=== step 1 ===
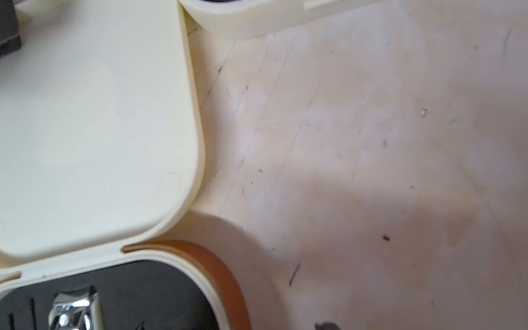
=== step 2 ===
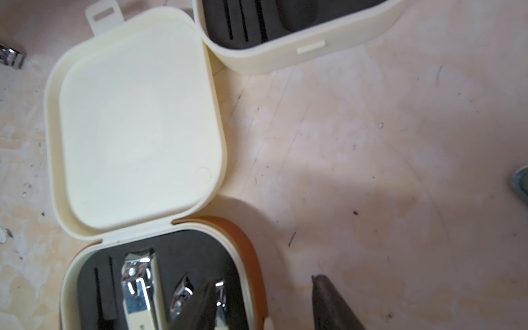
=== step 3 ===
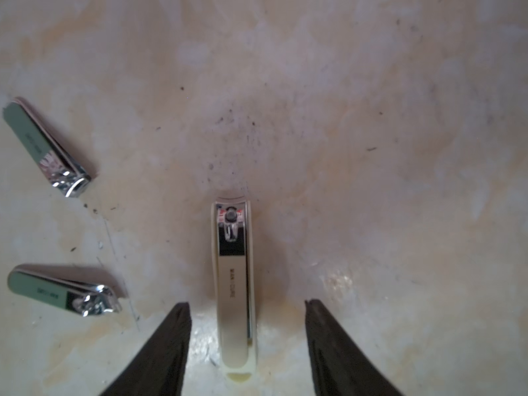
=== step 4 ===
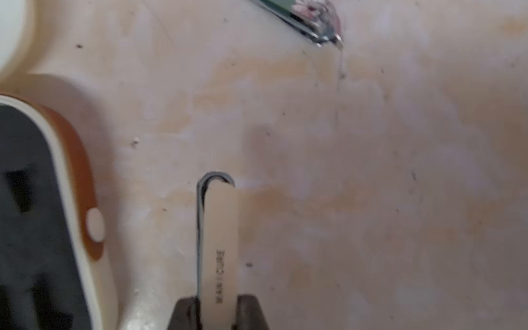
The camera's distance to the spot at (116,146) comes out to 13 cm.
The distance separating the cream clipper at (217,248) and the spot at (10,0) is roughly 13 cm.
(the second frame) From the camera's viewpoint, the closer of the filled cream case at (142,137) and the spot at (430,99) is the spot at (430,99).
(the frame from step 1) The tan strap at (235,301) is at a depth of 11 cm.
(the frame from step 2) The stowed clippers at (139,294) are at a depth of 11 cm.
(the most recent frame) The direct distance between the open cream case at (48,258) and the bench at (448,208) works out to 16 cm.
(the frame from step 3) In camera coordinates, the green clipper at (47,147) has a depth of 10 cm.
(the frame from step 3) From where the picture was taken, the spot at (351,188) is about 12 cm away.
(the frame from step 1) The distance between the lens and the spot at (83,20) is 14 cm.
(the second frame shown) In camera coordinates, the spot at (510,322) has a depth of 9 cm.
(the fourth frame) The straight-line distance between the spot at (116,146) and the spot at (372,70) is 11 cm.
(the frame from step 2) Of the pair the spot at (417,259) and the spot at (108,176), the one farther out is the spot at (108,176).
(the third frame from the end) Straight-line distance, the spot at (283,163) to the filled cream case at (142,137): 8 cm.
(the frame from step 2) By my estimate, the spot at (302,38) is 11 cm from the camera.
